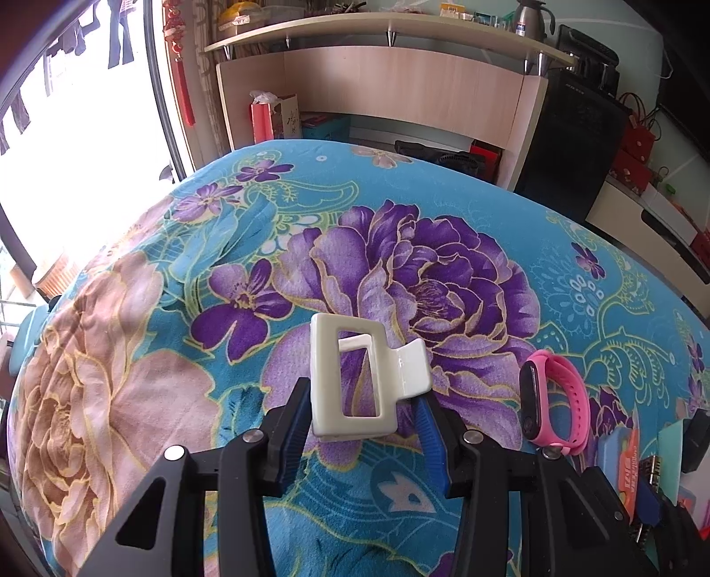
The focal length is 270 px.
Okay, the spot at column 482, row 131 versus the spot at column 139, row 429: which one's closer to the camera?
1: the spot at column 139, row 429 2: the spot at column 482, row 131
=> 1
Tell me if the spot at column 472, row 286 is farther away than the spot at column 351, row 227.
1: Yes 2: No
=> 2
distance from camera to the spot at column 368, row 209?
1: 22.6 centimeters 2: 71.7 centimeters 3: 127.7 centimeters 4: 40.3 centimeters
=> 1
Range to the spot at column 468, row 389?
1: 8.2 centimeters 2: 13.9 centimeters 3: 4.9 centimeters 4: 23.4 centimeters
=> 2
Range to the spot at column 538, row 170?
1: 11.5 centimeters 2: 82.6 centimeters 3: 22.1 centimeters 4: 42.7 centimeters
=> 2
